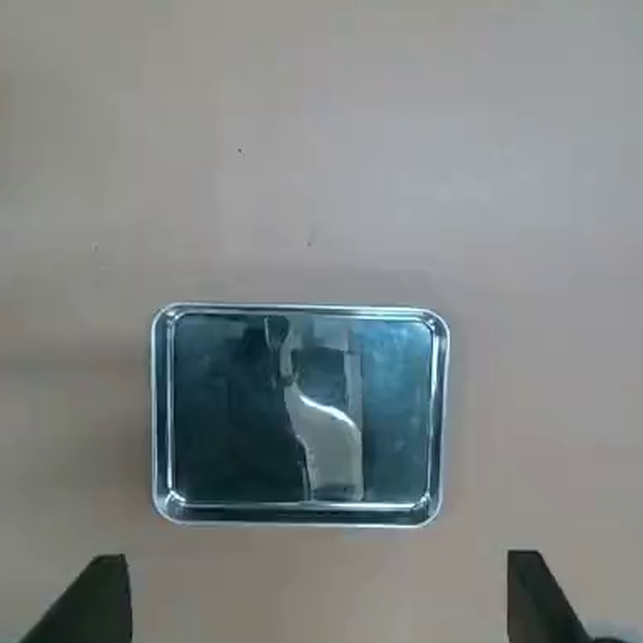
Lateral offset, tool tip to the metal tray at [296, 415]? 5.0 cm to the left
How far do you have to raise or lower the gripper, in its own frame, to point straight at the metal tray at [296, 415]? 7.2 cm down
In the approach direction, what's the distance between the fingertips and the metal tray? 42.8 cm
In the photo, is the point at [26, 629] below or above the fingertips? below
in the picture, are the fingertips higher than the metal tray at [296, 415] no
